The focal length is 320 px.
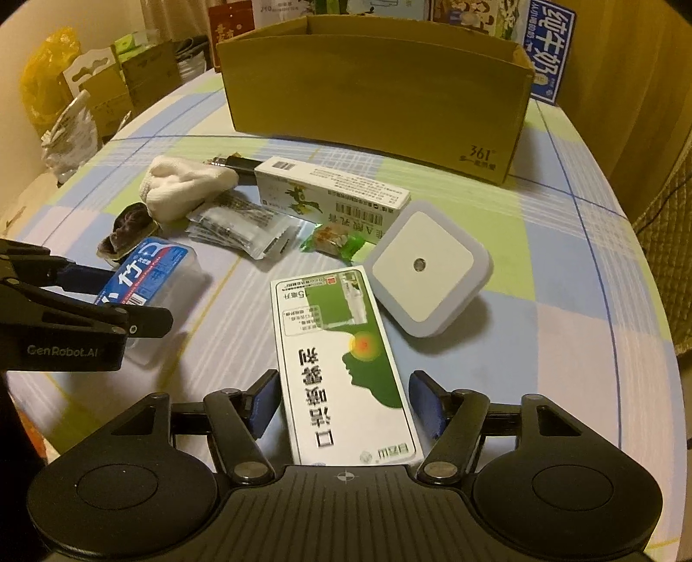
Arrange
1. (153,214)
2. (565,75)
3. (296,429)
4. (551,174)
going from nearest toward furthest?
(296,429) < (153,214) < (551,174) < (565,75)

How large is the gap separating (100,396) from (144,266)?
96 millimetres

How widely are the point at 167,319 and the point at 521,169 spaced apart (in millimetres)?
375

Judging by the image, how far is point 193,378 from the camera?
17.8cm

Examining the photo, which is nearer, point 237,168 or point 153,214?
point 153,214

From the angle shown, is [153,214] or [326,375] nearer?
[326,375]

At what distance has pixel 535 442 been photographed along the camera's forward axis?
61 millimetres

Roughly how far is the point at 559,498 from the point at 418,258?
0.148 metres

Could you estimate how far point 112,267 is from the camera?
0.758 feet

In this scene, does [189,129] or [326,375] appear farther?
[189,129]

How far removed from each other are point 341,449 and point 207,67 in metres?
1.810

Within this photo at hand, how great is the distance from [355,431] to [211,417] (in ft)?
0.197

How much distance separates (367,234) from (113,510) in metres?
0.224

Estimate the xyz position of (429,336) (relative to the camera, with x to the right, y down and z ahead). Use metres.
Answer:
(0.046, 0.021, 0.175)

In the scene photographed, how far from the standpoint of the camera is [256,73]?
0.282m

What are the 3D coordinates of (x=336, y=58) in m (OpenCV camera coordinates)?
(-0.009, -0.226, 0.242)

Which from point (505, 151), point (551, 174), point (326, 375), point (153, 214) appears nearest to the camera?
point (326, 375)

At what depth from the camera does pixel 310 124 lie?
32.0cm

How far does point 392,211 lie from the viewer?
21.1cm

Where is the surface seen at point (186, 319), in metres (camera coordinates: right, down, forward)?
(-0.110, 0.014, 0.202)

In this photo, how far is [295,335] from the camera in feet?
0.521

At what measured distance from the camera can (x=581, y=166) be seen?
33.0cm

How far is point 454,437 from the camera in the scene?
7.0 centimetres
